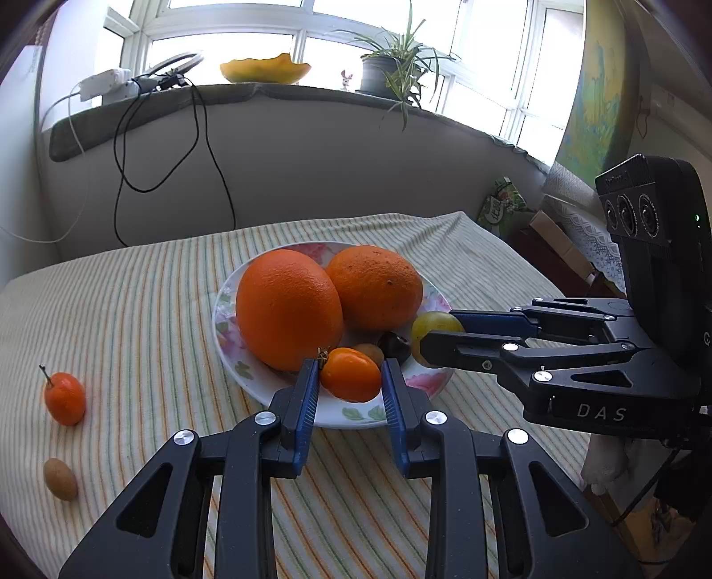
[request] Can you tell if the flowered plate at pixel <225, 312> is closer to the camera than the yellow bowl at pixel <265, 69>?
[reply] Yep
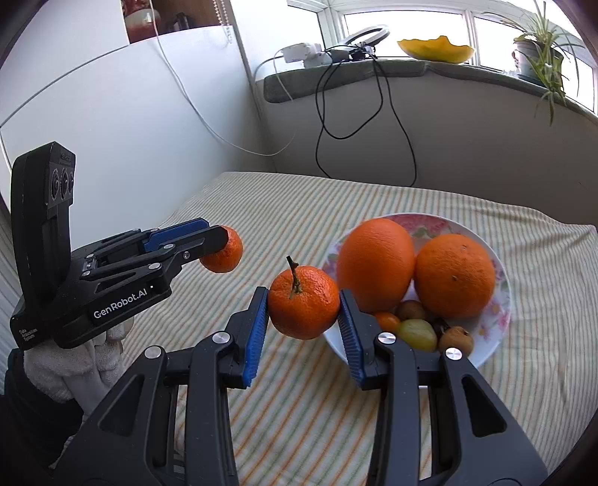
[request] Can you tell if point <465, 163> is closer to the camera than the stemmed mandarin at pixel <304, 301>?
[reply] Nope
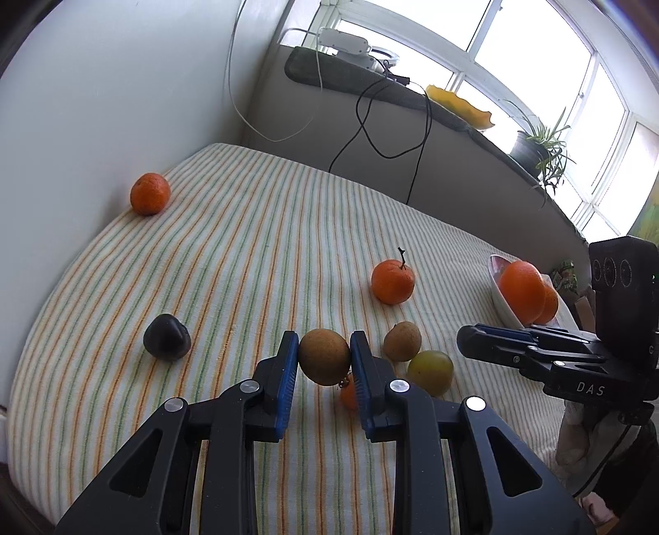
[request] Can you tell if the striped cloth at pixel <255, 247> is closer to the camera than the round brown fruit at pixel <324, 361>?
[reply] Nope
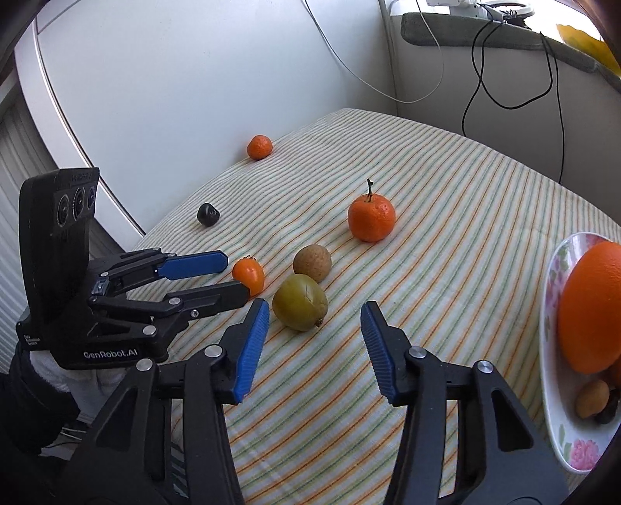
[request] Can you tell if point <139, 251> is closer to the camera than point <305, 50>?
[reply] Yep
